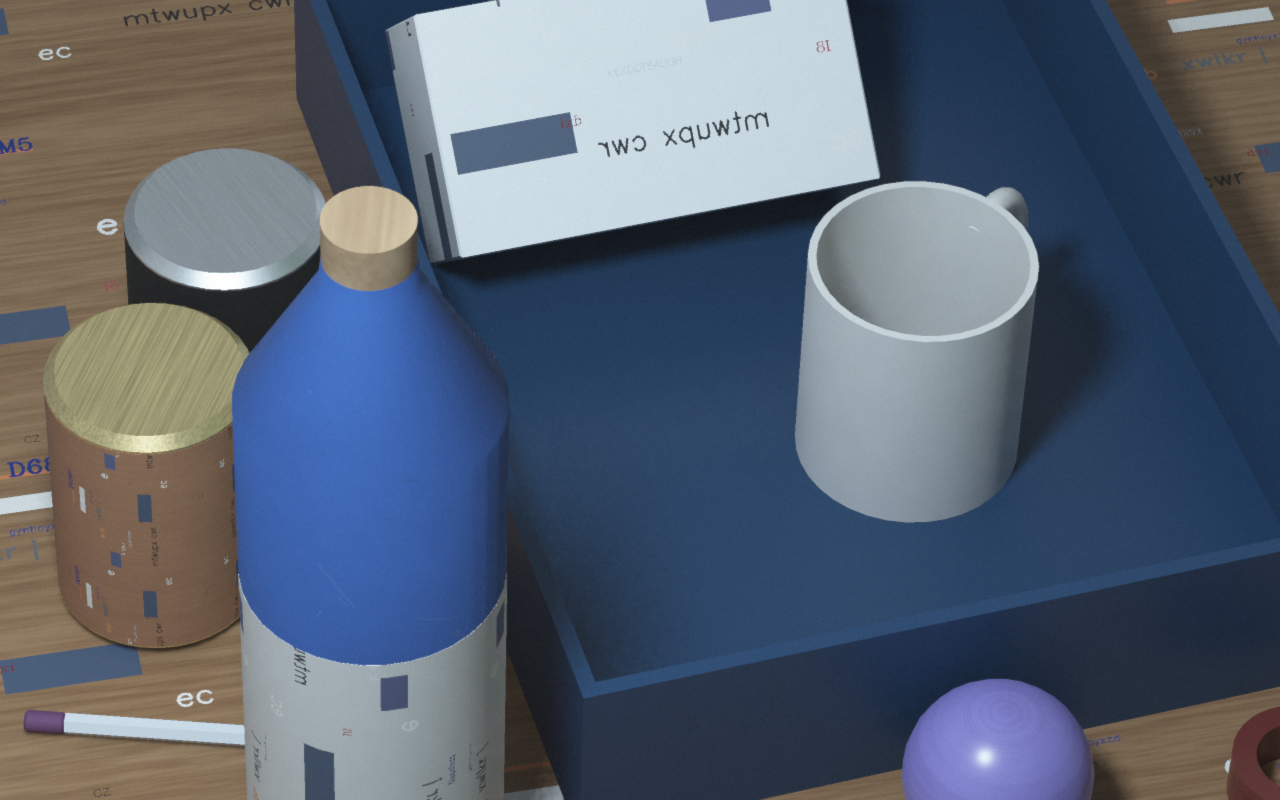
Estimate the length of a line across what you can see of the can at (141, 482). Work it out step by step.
Physical size ≈ 12.6 cm
Edge pixels: (136, 646), (148, 303)
Apparent size = √((148 − 136)² + (646 − 303)²) = 343 px
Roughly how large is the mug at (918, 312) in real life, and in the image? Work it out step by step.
Physical size ≈ 12.6 cm
Edge pixels: (902, 521), (929, 182)
Apparent size = √((929 − 902)² + (521 − 182)²) = 340 px
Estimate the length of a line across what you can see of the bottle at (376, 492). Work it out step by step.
Physical size ≈ 8.6 cm
Edge pixels: (235, 492), (507, 492)
Apparent size = 507 − 235 = 272 px
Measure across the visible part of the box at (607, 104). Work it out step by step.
Physical size ≈ 17.6 cm
Edge pixels: (407, 143), (857, 57)
Apparent size = √((857 − 407)² + (143 − 57)²) = 458 px
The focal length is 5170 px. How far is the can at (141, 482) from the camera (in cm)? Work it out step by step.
Depth = focal length × physical size ÷ apparent size = 5170 × 12.6 ÷ 343 = 189.9 cm
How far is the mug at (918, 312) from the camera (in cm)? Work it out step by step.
Depth = focal length × physical size ÷ apparent size = 5170 × 12.6 ÷ 340 = 191.6 cm
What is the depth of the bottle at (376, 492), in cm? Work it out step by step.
Depth = focal length × physical size ÷ apparent size = 5170 × 8.6 ÷ 272 = 163.5 cm
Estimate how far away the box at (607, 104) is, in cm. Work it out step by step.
Depth = focal length × physical size ÷ apparent size = 5170 × 17.6 ÷ 458 = 198.7 cm
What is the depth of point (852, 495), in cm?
192.2
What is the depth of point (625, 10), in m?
1.97
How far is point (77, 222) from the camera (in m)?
2.03
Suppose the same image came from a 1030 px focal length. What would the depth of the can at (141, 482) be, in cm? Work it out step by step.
Depth = focal length × physical size ÷ apparent size = 1030 × 12.6 ÷ 343 = 37.8 cm
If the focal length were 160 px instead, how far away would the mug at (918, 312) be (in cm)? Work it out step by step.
Depth = focal length × physical size ÷ apparent size = 160 × 12.6 ÷ 340 = 5.9 cm
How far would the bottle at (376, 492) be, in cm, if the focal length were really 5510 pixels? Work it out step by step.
Depth = focal length × physical size ÷ apparent size = 5510 × 8.6 ÷ 272 = 174.2 cm
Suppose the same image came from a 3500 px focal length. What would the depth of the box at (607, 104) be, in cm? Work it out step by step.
Depth = focal length × physical size ÷ apparent size = 3500 × 17.6 ÷ 458 = 134.5 cm
